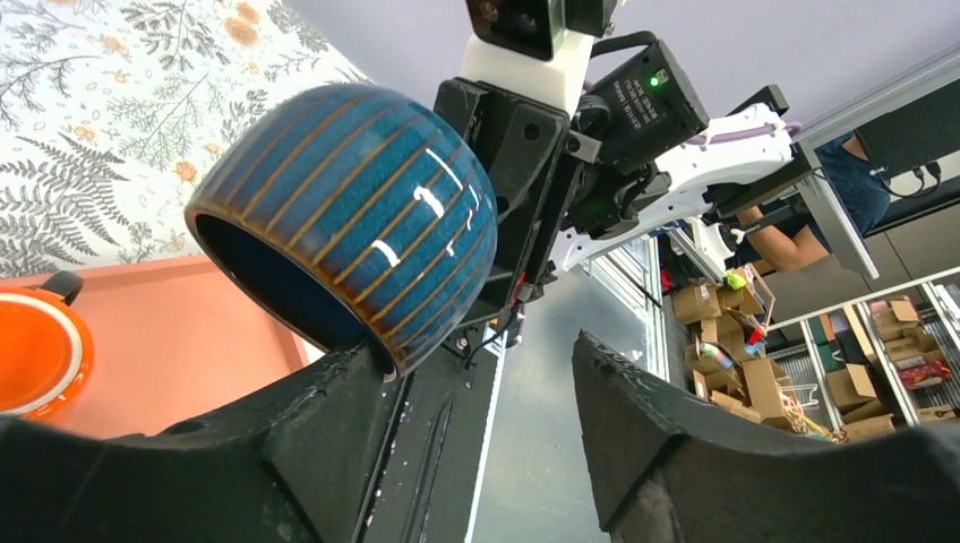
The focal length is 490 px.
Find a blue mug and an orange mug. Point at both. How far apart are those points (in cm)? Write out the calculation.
Blue mug: at (341, 208), depth ≈ 11.4 cm
Orange mug: at (44, 333), depth ≈ 27.4 cm
Gap across the image ≈ 22.1 cm
Depth gap = 27.4 − 11.4 = 16.0 cm
Distance = √(gap across the image² + depth gap²) = √(22.1² + 16.0²) = 27.3 cm
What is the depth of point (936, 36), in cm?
62.6
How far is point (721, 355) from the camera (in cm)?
307.8
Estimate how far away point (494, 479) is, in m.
0.587
